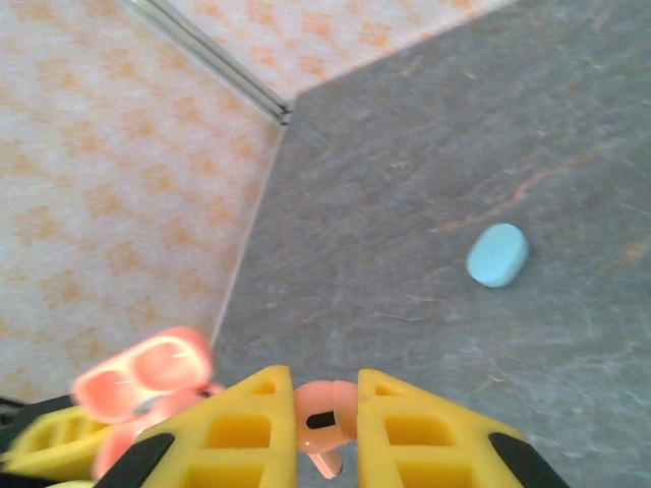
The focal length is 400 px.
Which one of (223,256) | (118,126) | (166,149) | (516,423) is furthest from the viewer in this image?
(223,256)

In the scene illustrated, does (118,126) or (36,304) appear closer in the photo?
(36,304)

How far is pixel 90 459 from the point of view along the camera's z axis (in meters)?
0.15

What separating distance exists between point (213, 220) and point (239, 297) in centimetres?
18.1

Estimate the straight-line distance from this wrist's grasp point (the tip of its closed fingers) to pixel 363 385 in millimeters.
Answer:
15

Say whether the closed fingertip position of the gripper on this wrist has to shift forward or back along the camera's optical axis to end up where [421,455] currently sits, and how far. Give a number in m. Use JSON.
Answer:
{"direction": "back", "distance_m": 0.035}

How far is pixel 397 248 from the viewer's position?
1.537ft

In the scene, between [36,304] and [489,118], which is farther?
[36,304]

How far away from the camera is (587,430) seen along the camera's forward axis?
0.28 meters

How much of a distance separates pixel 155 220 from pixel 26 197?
0.18 meters

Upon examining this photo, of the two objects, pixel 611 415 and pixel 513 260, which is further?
pixel 513 260

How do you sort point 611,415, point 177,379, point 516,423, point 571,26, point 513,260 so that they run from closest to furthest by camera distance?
point 177,379 < point 611,415 < point 516,423 < point 513,260 < point 571,26

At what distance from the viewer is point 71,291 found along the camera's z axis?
0.58 meters

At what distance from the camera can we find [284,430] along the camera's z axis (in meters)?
0.07

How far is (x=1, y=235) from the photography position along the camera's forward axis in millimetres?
524

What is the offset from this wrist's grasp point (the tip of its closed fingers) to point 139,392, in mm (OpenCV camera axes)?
(-65, 17, 41)

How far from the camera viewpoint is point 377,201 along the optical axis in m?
0.52

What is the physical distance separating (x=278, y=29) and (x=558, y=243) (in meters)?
0.56

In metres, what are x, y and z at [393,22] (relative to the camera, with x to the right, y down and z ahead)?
(0.095, -0.326, 0.591)

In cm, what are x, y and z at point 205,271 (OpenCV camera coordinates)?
(-22.9, 5.8, 73.4)

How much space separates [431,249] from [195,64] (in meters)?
0.58

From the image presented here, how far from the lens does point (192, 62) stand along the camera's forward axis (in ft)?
2.39

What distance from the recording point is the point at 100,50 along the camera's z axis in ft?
2.03

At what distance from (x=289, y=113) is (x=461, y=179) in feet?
1.60

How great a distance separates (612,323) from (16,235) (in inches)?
27.06

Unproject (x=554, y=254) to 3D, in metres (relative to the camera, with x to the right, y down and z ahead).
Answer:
(0.198, 0.012, 0.347)

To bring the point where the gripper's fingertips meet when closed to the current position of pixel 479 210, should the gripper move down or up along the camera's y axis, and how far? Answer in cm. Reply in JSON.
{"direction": "up", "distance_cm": 6.6}
